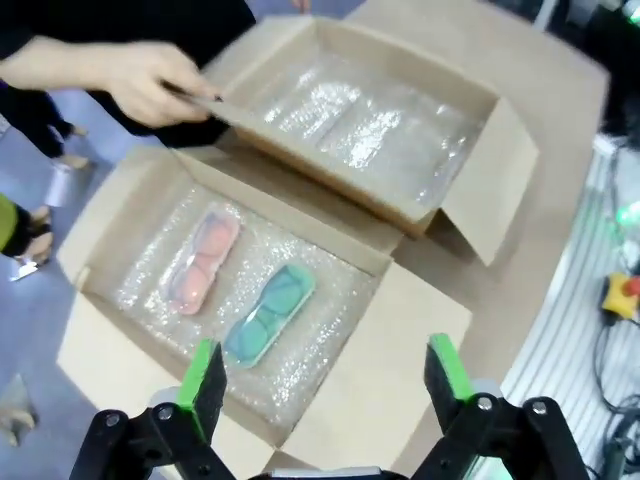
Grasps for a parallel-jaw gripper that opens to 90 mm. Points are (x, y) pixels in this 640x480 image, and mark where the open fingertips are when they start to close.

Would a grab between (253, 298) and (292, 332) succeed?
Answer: Yes

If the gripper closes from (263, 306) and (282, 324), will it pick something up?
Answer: No

